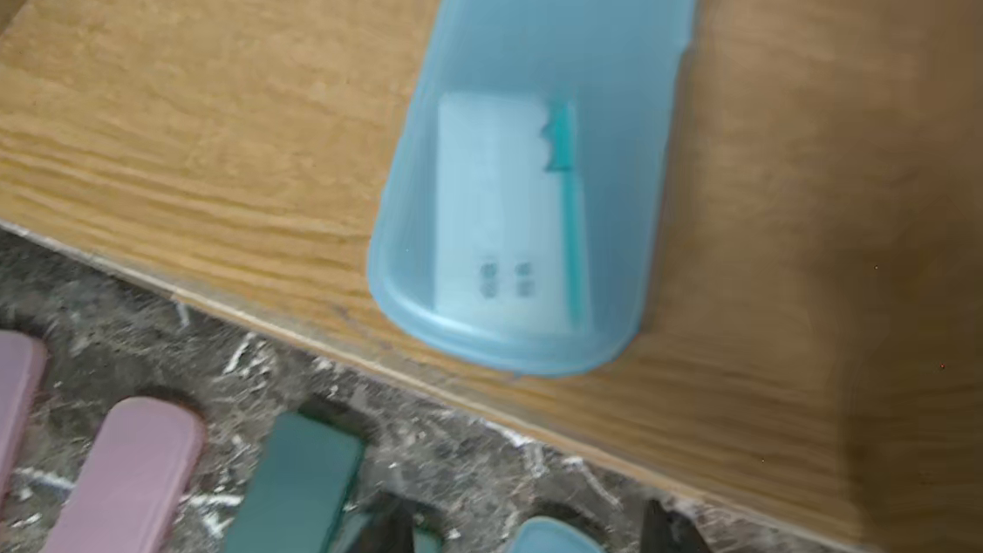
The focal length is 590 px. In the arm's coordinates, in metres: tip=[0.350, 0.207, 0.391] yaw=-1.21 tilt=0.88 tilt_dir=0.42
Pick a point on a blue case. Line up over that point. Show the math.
Blue case: pixel (513, 242)
Spot straight below the gripper: (554, 487)
Gap right in the image ≈ -0.006 m
Gap up in the image ≈ 0.061 m
Image right, in the arm's axes = (cos(yaw), sin(yaw)) = (cos(-1.21), sin(-1.21)) = (0.353, -0.936)
Image up, in the arm's axes = (-sin(yaw), cos(yaw)) = (0.936, 0.353)
Move = gap right × image right + gap up × image up = -0.006 × (0.353, -0.936) + 0.061 × (0.936, 0.353) = (0.055, 0.027) m
Target = tip + move = (0.350, 0.207) + (0.055, 0.027) = (0.405, 0.234) m
Distance to move = √(0.055² + 0.027²) = 0.061 m
Already lined up (within 0.02 m)? 0.061 ≥ 0.02, so no
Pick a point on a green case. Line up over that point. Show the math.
Green case: pixel (280, 532)
Spot straight below the gripper: (554, 487)
Gap right in the image ≈ -0.197 m
Gap up in the image ≈ -0.029 m
Image right, in the arm's axes = (cos(yaw), sin(yaw)) = (cos(-1.21), sin(-1.21)) = (0.353, -0.936)
Image up, in the arm's axes = (-sin(yaw), cos(yaw)) = (0.936, 0.353)
Move = gap right × image right + gap up × image up = -0.197 × (0.353, -0.936) + (-0.029) × (0.936, 0.353) = (-0.097, 0.174) m
Target = tip + move = (0.350, 0.207) + (-0.097, 0.174) = (0.253, 0.381) m
Distance to move = √((-0.097)² + 0.174²) = 0.199 m
Already lined up (within 0.02 m)? 0.199 ≥ 0.02, so no
